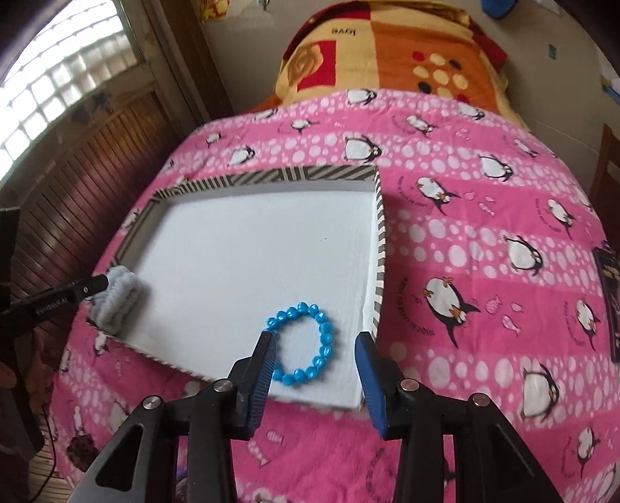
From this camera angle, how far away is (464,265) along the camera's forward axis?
7.60 inches

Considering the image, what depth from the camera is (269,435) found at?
0.140 meters

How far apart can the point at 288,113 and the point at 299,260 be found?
0.329m

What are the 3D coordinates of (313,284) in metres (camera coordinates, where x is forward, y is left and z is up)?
(0.210, -0.003, -0.029)

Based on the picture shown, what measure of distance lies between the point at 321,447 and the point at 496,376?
0.476 feet

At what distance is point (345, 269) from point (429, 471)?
18.1cm

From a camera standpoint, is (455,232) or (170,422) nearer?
(170,422)

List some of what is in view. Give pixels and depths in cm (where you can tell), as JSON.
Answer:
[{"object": "pink blanket", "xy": [488, 234], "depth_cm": 20.8}, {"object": "blue bead bracelet", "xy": [309, 345]}, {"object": "fluffy light-blue scrunchie", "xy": [119, 291], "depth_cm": 21.5}]

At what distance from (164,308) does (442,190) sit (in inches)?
13.45

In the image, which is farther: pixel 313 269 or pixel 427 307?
pixel 313 269

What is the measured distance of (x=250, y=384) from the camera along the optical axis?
74mm

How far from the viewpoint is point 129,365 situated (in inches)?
7.61

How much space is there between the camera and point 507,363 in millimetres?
133

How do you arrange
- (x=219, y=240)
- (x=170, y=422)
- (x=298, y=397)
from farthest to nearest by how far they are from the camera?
(x=219, y=240)
(x=298, y=397)
(x=170, y=422)

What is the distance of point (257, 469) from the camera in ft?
0.405

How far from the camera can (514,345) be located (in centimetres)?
13.9

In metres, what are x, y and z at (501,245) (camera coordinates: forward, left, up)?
(0.197, -0.197, 0.012)

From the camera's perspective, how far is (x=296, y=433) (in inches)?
5.48
